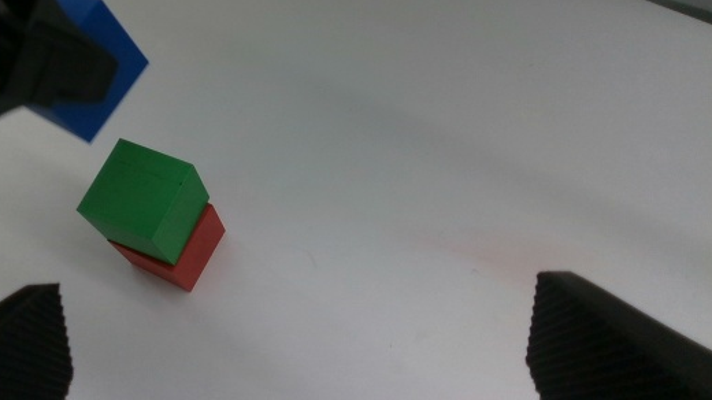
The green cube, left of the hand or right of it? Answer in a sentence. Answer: For alignment with the green cube, the direction of travel is left.
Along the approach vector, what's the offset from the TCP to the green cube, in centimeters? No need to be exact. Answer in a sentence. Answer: Along the gripper's pointing direction, the green cube lies ahead of the fingertips by 21 cm.
